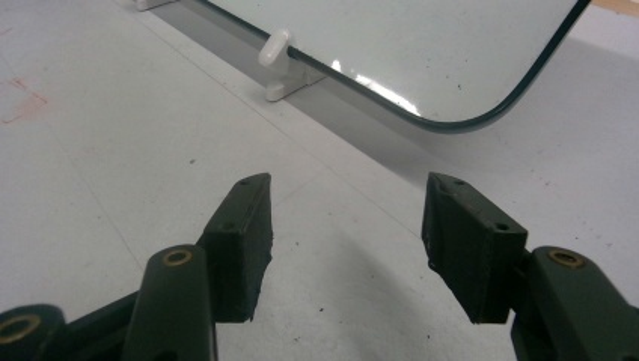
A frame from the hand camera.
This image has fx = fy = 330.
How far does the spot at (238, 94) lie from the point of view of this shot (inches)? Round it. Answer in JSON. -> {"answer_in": 8}
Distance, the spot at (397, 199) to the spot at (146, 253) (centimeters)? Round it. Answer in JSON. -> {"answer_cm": 11}
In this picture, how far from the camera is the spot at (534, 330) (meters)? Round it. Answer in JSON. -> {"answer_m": 0.06}
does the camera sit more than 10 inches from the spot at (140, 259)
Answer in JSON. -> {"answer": false}
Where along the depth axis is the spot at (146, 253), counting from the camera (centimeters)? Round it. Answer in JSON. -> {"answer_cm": 14}
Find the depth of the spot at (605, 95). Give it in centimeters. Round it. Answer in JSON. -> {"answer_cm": 20}
